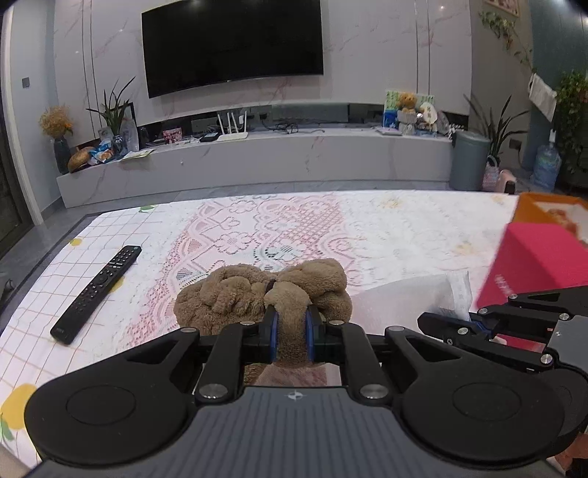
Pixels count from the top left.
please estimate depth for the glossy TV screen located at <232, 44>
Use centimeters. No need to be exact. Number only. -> 131
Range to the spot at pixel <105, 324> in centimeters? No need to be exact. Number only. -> 29
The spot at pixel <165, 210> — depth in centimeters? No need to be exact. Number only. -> 55
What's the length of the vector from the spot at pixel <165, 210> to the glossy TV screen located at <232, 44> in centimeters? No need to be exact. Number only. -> 138
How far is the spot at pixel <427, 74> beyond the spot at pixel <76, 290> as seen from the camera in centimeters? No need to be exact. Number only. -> 113
